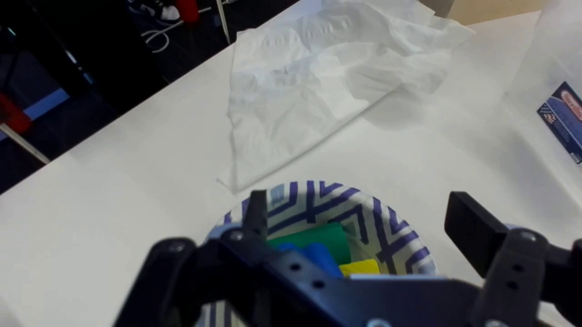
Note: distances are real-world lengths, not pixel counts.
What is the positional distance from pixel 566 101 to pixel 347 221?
0.193m

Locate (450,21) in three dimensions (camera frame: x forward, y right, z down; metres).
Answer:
(0.309, 0.145, -0.132)

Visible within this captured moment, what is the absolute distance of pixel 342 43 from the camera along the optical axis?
11.72 inches

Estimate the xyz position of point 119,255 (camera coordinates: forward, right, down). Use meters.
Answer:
(0.242, -0.126, 0.066)

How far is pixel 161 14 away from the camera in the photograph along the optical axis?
1.544 m

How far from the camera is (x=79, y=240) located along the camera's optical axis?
0.248m

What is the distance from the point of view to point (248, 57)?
333 mm

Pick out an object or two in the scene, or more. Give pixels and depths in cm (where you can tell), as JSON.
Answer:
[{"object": "patterned bowl", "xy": [314, 195], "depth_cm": 22.0}, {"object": "yellow block", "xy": [362, 268]}, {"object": "green block", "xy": [334, 240], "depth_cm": 21.3}]

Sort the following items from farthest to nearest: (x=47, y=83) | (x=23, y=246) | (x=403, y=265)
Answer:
(x=47, y=83)
(x=23, y=246)
(x=403, y=265)

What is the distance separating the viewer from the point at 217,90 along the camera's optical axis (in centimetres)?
31.5

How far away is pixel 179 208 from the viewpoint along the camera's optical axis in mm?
259

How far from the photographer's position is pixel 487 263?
5.00 inches

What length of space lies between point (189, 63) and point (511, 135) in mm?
1347

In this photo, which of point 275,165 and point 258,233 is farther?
point 275,165

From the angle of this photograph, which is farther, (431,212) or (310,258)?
(431,212)

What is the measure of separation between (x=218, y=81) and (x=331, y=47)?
4.39 inches

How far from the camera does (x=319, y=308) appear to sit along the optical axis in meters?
0.075

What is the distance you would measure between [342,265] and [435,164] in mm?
133
